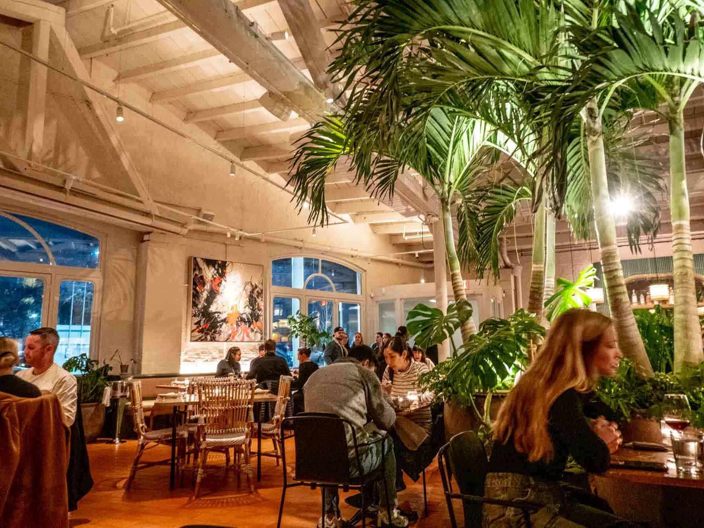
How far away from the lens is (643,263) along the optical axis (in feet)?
41.6

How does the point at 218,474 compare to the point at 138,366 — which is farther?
the point at 138,366

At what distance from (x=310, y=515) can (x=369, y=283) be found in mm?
10466

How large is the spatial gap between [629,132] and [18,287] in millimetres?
8476

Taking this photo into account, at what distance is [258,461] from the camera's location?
16.8 ft

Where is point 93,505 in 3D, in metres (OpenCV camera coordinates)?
(-2.10, 1.96, 4.22)

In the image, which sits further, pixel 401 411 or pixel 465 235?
pixel 465 235

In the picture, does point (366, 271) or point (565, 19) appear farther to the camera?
point (366, 271)

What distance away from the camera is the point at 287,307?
1221 cm

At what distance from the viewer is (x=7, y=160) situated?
6.63 meters

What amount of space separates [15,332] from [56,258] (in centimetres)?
128

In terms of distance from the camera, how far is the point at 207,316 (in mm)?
10021

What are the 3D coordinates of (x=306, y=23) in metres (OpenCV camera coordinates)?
(-0.41, -2.20, 4.76)

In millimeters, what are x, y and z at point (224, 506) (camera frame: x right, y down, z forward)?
(-1015, 1938, 4150)

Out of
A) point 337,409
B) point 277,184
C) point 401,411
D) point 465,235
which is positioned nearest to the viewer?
point 337,409

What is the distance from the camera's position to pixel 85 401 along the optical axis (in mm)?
7214

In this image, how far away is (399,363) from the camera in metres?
4.44

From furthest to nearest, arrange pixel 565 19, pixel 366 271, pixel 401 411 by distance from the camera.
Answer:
1. pixel 366 271
2. pixel 401 411
3. pixel 565 19

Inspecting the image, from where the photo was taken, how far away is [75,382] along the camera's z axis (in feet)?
12.0

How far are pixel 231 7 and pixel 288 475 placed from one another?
434cm

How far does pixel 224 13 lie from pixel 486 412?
377 cm

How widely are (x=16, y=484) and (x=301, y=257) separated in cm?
991

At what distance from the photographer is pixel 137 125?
9.02 m
